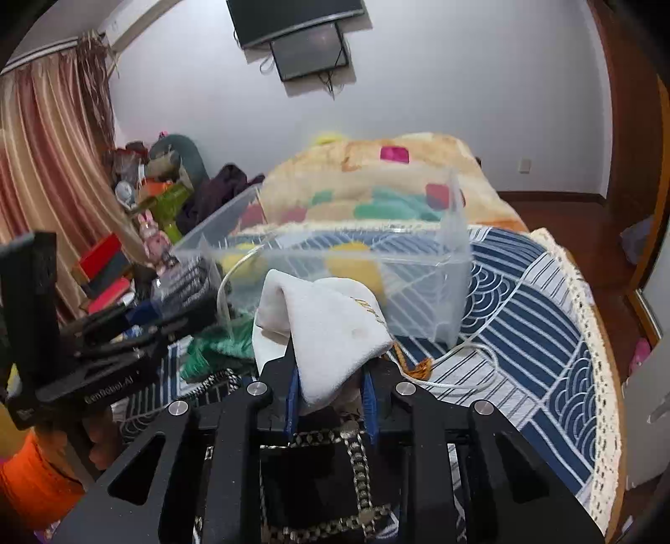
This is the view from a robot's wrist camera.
Guess how far point x=526, y=394 is from the lens. Roughly is fine.
~11 centimeters

Guess how far point x=457, y=101 is from the lens. Roughly is fine.
~107 centimeters

Guess how far point x=415, y=292 is from the lens. Roughly is fine.
~14 centimeters

Guess how far point x=446, y=113 is from the lens. Roughly is fine.
~113 centimeters

Guess how far point x=365, y=345 is from the lens. Roughly is fine.
~9 centimeters

Guess how far point x=161, y=388 is from the lens. Roughly is fine.
~19 centimeters

